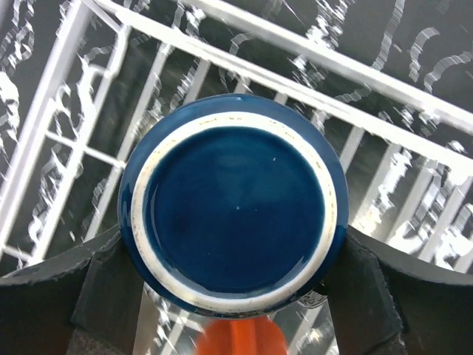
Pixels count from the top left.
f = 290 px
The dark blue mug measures 0.078 m across.
